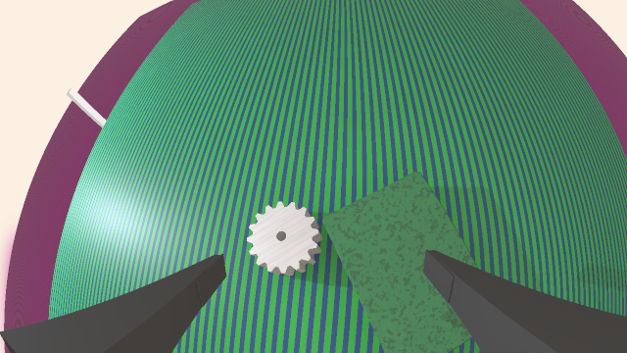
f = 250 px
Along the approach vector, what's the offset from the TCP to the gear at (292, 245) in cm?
around 5.4 cm
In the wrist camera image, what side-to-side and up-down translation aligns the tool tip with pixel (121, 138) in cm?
28.8 cm left, 7.8 cm up
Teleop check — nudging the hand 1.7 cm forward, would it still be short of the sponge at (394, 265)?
yes
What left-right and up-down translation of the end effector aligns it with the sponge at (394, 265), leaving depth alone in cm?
4.2 cm right, 1.5 cm down
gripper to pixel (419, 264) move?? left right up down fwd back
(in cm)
5.7 cm right, 1.5 cm down, 2.9 cm forward
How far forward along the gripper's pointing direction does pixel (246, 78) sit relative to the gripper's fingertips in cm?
around 18.5 cm
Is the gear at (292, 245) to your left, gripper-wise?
yes
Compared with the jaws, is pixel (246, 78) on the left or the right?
left
